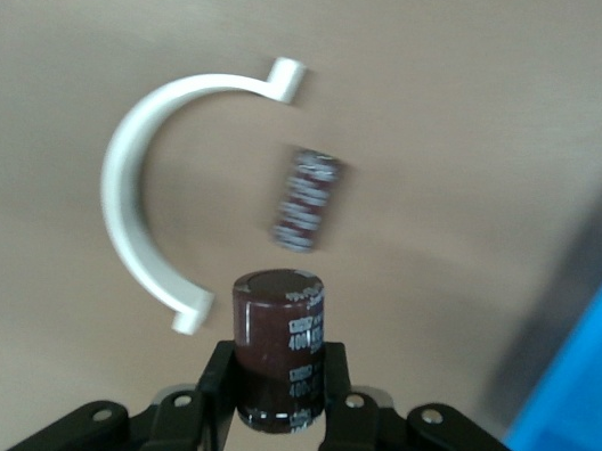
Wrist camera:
### how far away is the point at (473, 41) from the camera in this shot
[centimeters] Roughly is fine. Answer in a sentence.
Along the camera's viewing axis, the point at (473, 41) is 26 cm out.

### Please tell me the depth of the point at (486, 99) as seen from the camera. [centimeters] Roughly is fine. Tell me briefly.
The depth of the point at (486, 99) is 26 cm.

### Please report how much more distance separates the camera from the point at (240, 0) than from the point at (246, 335). [centimeters] Roughly is fine. Answer in a sentence.
The point at (240, 0) is more remote from the camera than the point at (246, 335) by 13 cm.

### How far into the scene is the point at (175, 201), counting from the camera, in centimeters? Roughly is fine. Tell me briefly.
The scene depth at the point at (175, 201) is 31 cm.

### If I'm looking through this camera, how far away is the point at (381, 107), in centimeters? Roughly is fine. Answer in a sentence.
The estimated depth of the point at (381, 107) from the camera is 28 cm.

